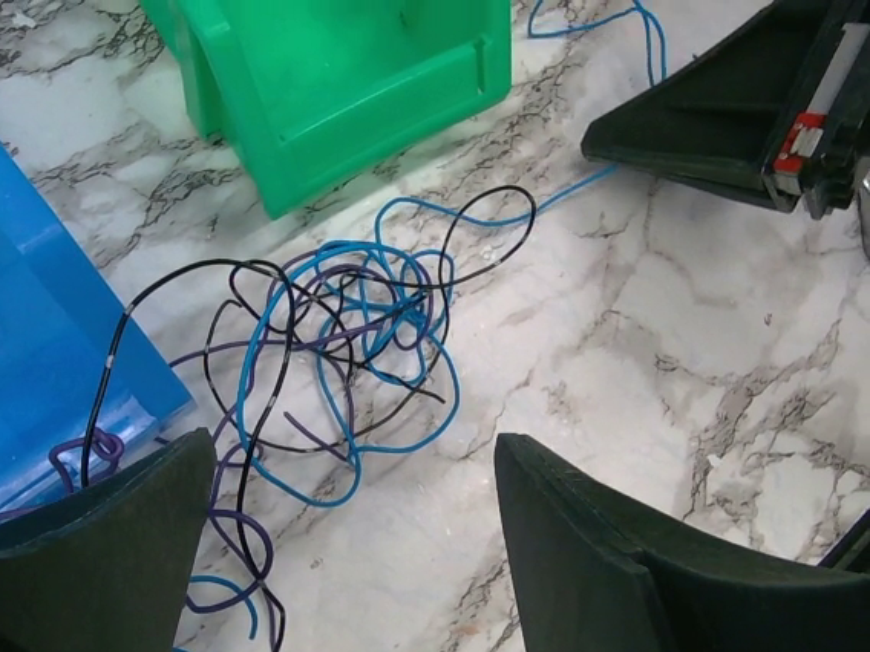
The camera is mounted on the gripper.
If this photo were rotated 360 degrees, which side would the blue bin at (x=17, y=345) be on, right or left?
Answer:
Left
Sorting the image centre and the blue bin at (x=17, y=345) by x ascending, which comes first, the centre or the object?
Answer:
The object
